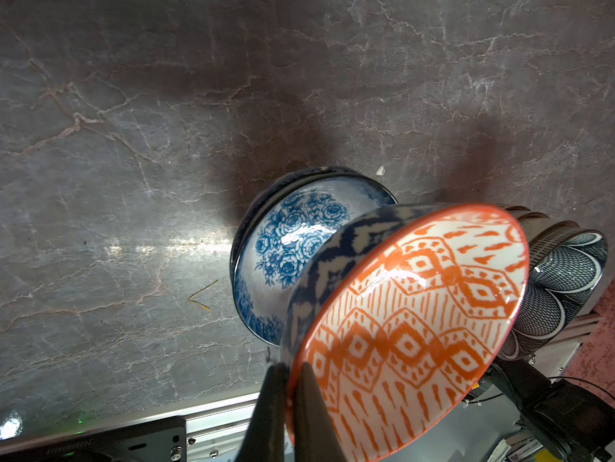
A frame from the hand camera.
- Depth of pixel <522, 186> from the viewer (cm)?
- Maybe 33 cm.
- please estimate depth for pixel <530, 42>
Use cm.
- Around 25 cm.
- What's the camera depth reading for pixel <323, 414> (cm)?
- Roughly 7 cm.
